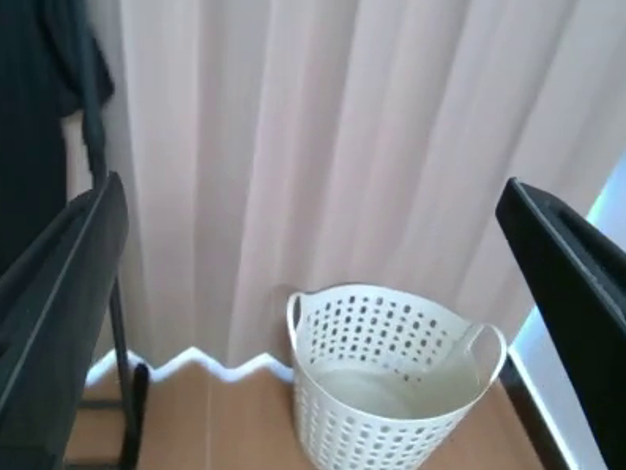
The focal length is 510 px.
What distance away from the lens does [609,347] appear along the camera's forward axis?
100 millimetres

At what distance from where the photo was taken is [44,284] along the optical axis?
95mm

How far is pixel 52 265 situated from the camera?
9.9 centimetres

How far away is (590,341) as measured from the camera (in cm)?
10.3

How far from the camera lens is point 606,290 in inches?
3.91
